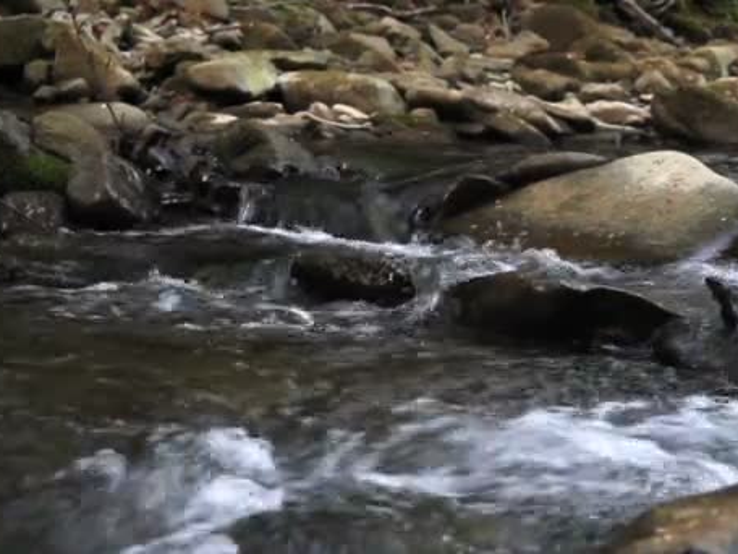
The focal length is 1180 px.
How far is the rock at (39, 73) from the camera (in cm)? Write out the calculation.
Endpoints: (22, 73), (51, 73)
True span ~ 25.8 cm
Span in the image = 51 - 22 = 29 px
Distance from the camera = focal length * true span / span in the image = 1180 * 25.8 / 29 = 1049.8 cm
